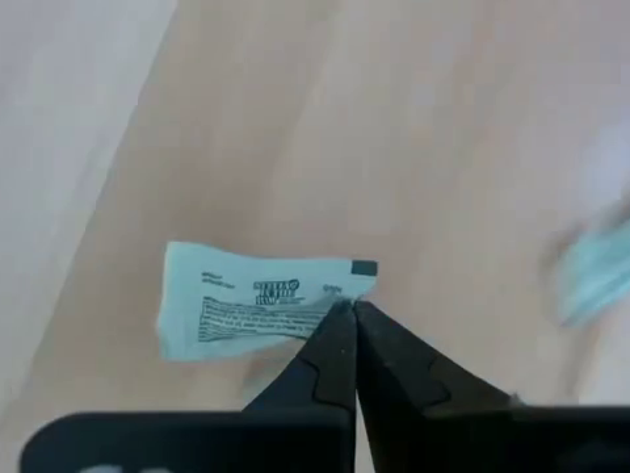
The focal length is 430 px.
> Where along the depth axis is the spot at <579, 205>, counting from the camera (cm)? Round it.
17 cm.
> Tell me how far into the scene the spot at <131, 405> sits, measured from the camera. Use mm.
129 mm.
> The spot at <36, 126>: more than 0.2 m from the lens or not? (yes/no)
No.
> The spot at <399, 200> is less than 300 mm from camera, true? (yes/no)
Yes.
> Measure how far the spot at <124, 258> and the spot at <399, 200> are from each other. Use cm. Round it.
9 cm.
